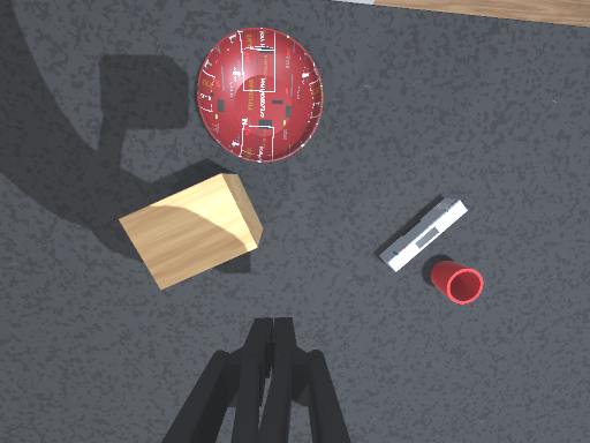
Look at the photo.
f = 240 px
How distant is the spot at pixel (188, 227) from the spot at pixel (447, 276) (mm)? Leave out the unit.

233

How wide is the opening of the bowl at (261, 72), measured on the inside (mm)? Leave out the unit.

96

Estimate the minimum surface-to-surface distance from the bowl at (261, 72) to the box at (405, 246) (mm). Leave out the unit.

132

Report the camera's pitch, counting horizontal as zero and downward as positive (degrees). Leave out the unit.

79

